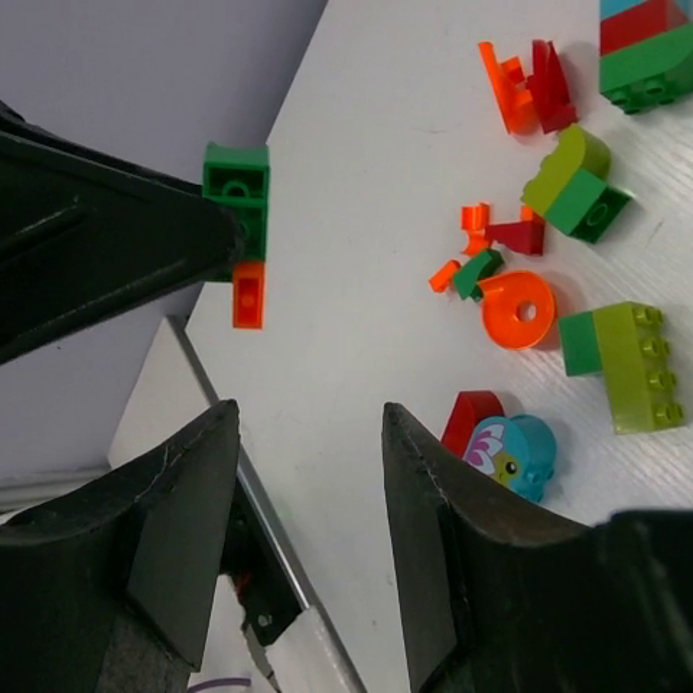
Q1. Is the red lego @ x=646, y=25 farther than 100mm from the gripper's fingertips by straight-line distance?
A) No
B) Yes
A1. B

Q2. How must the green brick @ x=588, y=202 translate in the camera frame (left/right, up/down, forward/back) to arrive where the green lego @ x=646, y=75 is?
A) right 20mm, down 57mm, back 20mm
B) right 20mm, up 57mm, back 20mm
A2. B

